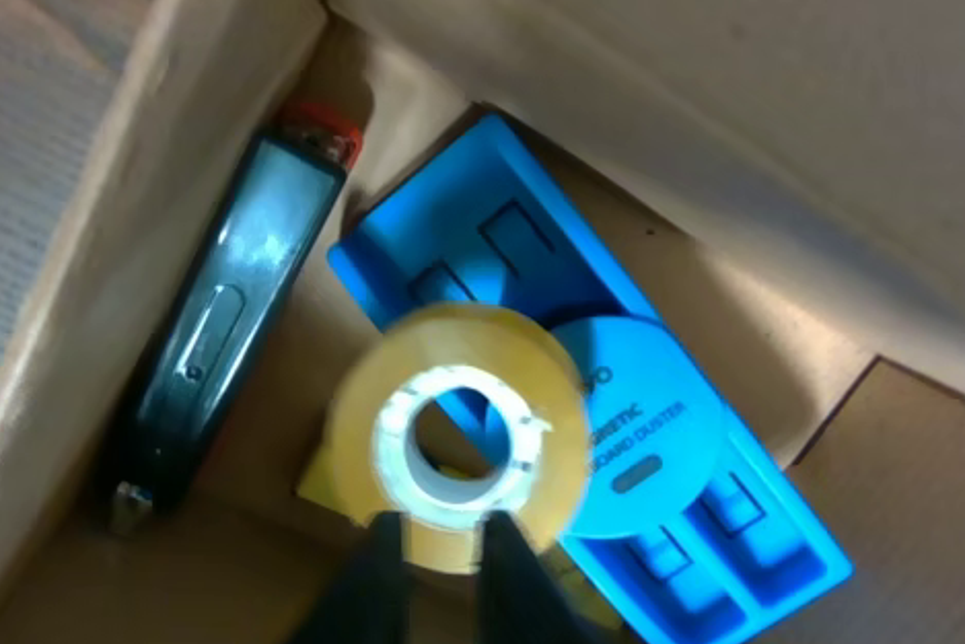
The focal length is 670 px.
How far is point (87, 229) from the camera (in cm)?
7.1
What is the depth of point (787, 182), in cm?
8.5
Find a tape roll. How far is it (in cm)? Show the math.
Location: (461, 346)
Edges: (458, 305), (458, 573)
Size in pixels = 573 - 305 = 268 px
True size ≈ 5.0 cm
Depth = focal length · true size / size in pixels = 670 · 5.0 / 268 = 12.5 cm
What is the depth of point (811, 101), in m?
0.080
